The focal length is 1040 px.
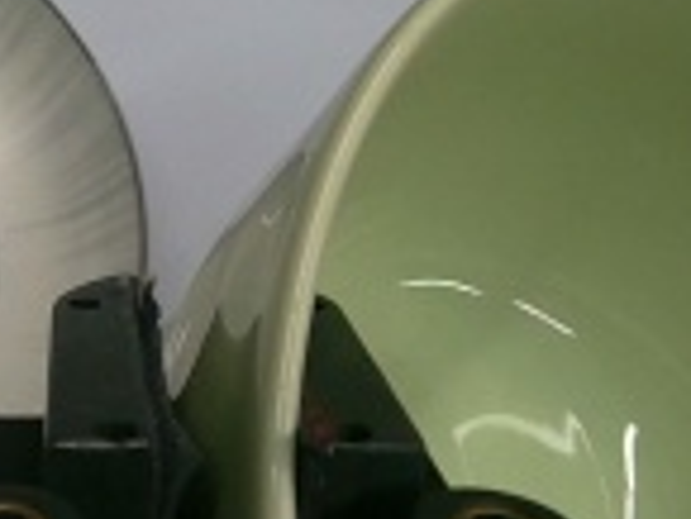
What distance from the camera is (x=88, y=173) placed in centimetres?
23.4

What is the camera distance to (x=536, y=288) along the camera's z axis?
155 mm

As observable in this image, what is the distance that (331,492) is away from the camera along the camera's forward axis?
0.072 metres

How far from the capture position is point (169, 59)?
290 millimetres

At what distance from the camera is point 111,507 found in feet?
0.233

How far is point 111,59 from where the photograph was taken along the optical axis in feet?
0.925

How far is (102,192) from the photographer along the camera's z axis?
0.232 metres

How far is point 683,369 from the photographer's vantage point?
15.3cm
